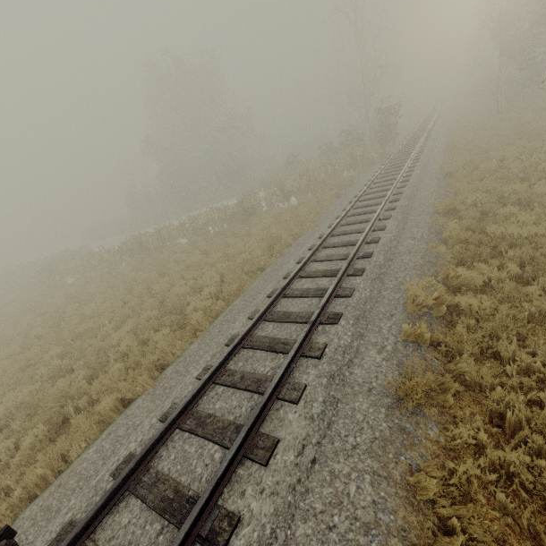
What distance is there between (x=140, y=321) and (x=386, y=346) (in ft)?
26.2

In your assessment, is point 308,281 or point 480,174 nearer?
point 308,281

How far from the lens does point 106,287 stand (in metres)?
16.0

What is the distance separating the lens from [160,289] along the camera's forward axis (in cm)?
1271

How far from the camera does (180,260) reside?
16.4 meters

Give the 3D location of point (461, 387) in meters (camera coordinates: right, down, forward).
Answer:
(2.85, 1.72, 4.36)

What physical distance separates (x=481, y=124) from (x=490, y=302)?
25.5 m

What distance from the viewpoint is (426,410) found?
12.7 feet

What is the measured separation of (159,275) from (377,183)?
12828mm

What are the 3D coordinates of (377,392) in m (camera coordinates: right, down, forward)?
(1.67, 1.91, 4.61)

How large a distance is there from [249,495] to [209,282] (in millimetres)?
8492

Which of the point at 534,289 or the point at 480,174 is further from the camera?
the point at 480,174

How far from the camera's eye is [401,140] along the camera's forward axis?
28.9 m

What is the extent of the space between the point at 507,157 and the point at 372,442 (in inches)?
582

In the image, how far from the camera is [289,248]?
12.4 m

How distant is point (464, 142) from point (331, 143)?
690 inches

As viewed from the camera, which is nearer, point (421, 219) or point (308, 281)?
point (308, 281)

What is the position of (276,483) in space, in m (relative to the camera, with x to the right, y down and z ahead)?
(0.04, 2.75, 3.74)

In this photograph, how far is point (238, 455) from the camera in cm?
416

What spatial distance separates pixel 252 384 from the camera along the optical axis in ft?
17.6

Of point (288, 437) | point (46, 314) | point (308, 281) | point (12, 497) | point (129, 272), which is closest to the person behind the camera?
point (288, 437)

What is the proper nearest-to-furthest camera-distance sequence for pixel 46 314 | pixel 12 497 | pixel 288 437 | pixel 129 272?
pixel 288 437 < pixel 12 497 < pixel 46 314 < pixel 129 272
